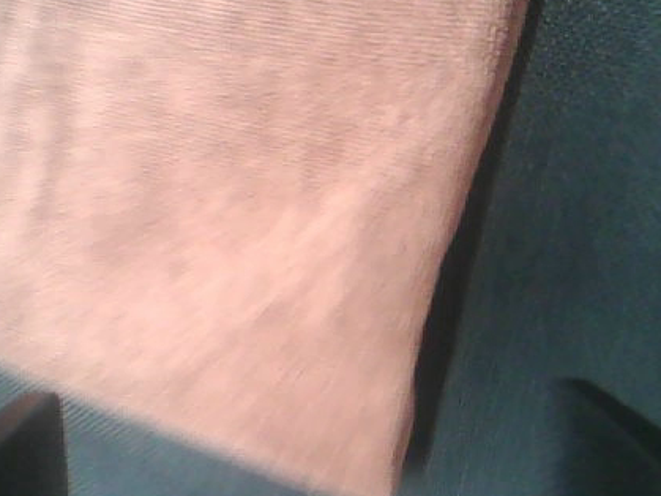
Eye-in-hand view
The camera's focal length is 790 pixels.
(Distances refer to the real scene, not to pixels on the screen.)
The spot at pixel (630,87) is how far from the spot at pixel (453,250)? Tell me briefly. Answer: I get 0.056m.
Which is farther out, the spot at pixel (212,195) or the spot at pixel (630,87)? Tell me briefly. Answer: The spot at pixel (212,195), it's more distant.
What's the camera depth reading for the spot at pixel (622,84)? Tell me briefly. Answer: Roughly 0.188m from the viewpoint.
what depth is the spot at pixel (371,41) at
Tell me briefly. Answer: I'd say 0.196m.
